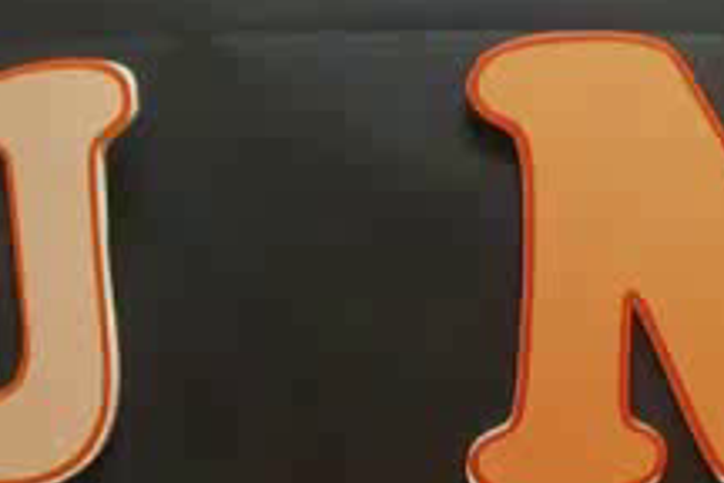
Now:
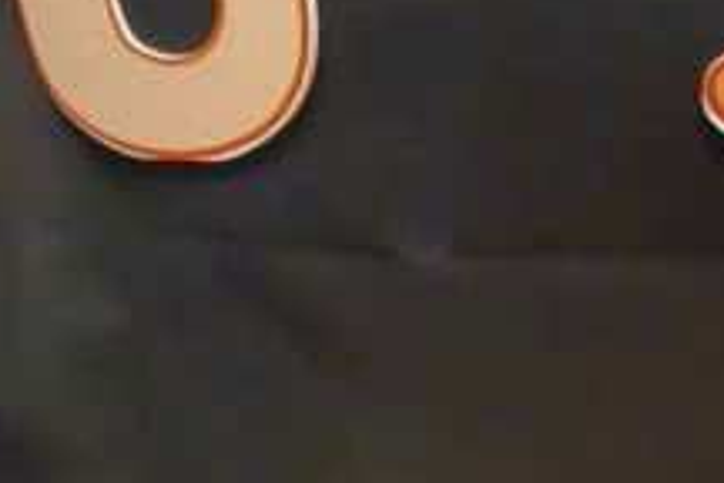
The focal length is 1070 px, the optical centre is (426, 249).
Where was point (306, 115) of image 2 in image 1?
[101, 462]
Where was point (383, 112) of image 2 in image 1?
[172, 456]
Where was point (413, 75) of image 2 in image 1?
[201, 428]
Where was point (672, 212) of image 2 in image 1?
out of view
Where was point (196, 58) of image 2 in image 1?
out of view
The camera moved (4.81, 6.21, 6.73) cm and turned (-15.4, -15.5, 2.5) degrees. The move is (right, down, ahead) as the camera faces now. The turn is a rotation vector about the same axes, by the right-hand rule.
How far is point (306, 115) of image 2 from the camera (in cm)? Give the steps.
Same point in image 1: (101, 462)
Lens distortion: too large to triangulate
Depth by eye ≈ 63.5 cm
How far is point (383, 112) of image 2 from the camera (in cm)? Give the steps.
Same point in image 1: (172, 456)
Lens distortion: too large to triangulate
Depth by eye ≈ 62.4 cm
